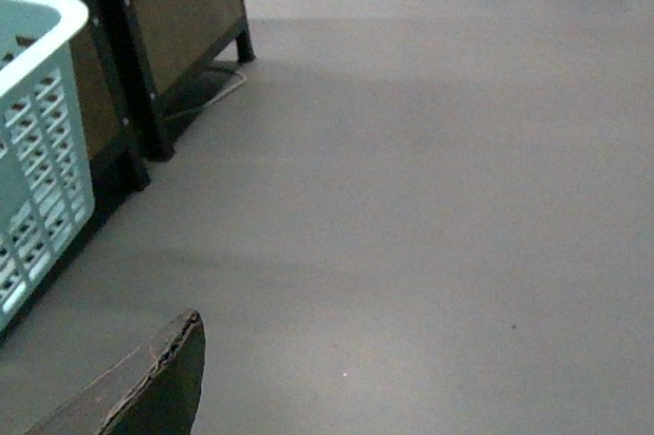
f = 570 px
Operator: what's the forward distance to the basket @ x=2, y=185 from the fingertips along the gripper's pointing direction
I need it in cm. Leave out the unit.
Robot: 25.4
Operator: Should the end effector go left or right so it's aligned with the basket @ x=2, y=185?
Robot: left
